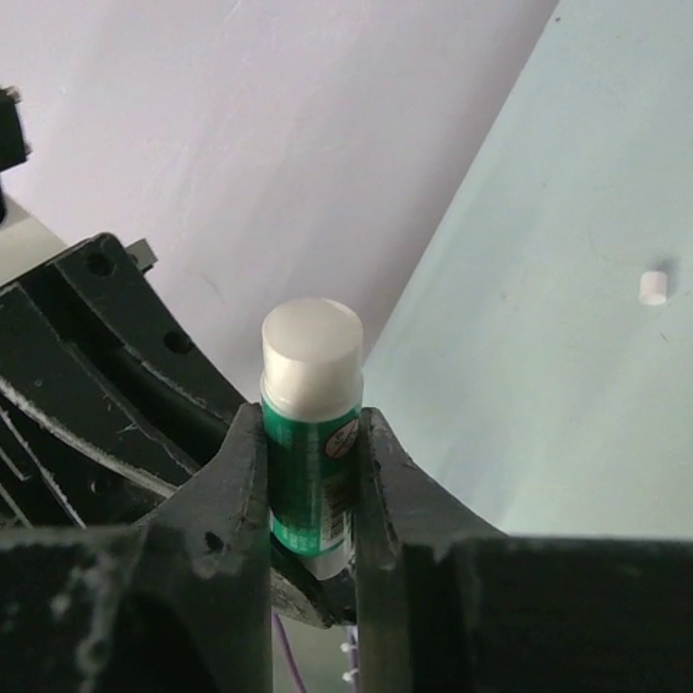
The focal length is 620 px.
I need the width of the glue stick at x=312, y=328. Report lengths in meters.
=> 0.017 m.
what depth is the glue stick at x=312, y=328 at
Report lengths in meters.
=> 0.104 m.
What's the camera depth reading for the green label at x=312, y=490? Report lengths in meters.
=> 0.119 m.
